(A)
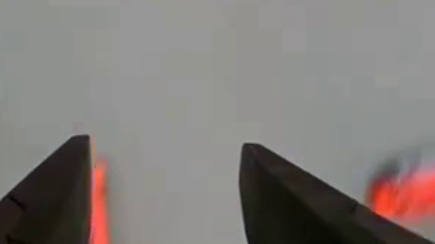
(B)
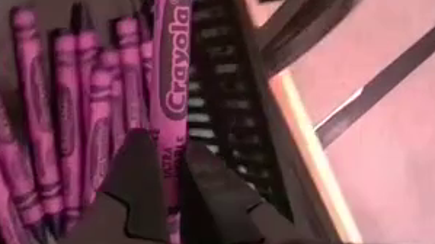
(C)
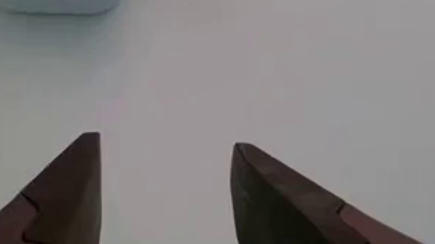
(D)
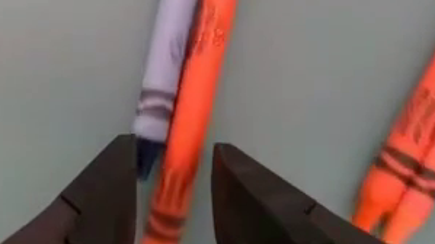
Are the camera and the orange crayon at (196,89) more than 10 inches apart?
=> nope
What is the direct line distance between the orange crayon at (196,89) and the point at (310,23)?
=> 1.3 inches
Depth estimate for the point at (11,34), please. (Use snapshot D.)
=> 4.0 inches
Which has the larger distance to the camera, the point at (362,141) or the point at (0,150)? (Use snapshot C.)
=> the point at (362,141)
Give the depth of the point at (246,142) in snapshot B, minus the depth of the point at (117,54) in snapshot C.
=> -3.8 inches
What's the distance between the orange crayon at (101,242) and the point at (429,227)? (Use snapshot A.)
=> 7.2 inches
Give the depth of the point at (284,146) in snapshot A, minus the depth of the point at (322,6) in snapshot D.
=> 4.8 inches
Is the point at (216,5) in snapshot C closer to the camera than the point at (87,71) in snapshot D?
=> nope
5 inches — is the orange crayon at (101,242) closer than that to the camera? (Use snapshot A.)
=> nope
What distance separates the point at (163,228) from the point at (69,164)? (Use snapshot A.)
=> 5.7 inches
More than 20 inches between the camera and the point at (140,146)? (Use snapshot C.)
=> nope
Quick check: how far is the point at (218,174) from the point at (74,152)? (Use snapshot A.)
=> 5.5 inches
